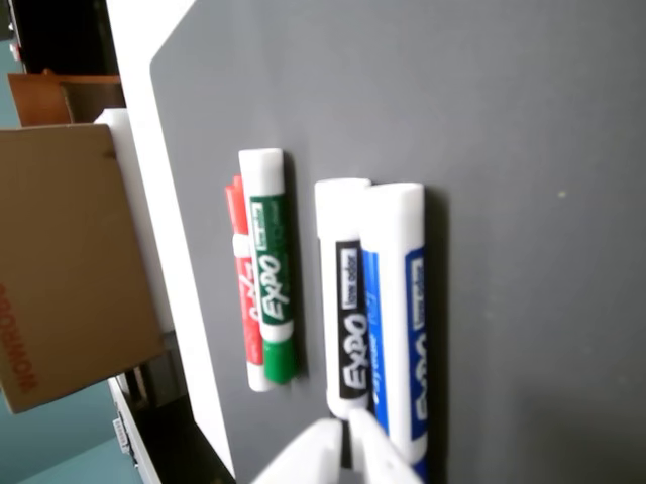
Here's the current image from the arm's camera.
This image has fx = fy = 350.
* **the blue marker seen at (398, 303) depth (from camera):** 10 cm
* **the spot at pixel (240, 248) depth estimate:** 18 cm
* **the black marker seen at (347, 303) z distance from camera:** 12 cm
* **the grey mat seen at (526, 122) depth:** 8 cm
